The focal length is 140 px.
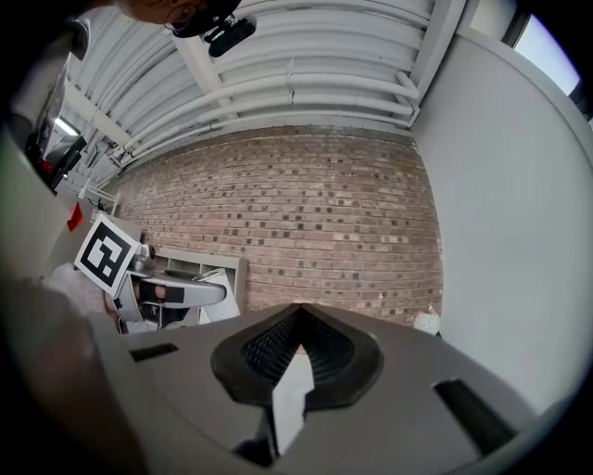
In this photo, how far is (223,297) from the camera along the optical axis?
165 millimetres

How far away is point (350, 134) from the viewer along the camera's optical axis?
1.02 m

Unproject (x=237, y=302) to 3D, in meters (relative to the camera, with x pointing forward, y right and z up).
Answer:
(0.711, -0.350, -0.373)

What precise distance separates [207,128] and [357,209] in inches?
61.44

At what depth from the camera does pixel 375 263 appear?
0.80 m

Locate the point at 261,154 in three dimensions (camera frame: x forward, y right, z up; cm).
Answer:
(104.2, -31.4, 67.6)

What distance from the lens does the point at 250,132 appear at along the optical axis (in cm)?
112.4

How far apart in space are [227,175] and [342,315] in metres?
1.26

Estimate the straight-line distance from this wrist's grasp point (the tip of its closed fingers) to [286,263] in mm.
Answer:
753

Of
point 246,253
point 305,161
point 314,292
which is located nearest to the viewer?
point 314,292

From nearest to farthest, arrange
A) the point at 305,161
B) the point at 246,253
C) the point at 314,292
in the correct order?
the point at 314,292, the point at 246,253, the point at 305,161

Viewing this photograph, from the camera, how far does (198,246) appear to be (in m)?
0.93

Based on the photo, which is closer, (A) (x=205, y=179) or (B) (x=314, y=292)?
(B) (x=314, y=292)

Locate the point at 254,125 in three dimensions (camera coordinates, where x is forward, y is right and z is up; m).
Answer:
(1.132, -0.446, 1.083)

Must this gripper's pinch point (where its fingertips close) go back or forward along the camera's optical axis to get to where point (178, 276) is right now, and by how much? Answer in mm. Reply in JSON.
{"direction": "forward", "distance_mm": 79}

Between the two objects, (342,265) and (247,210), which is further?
(247,210)

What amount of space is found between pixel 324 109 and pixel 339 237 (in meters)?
1.04

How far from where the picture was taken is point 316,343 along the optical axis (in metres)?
0.08

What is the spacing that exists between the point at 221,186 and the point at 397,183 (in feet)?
4.45

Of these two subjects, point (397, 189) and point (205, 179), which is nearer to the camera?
point (397, 189)

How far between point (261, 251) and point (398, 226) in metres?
0.92

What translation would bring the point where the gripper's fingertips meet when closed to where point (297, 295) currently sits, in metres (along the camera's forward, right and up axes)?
(0.697, -0.005, -0.299)

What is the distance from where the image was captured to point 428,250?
777 mm

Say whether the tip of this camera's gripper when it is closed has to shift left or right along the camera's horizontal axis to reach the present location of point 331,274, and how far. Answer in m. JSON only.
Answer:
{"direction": "right", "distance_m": 0.193}

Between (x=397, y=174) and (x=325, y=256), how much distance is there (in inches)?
33.46

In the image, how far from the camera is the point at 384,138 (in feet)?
3.25

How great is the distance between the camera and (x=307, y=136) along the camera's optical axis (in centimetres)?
104.6
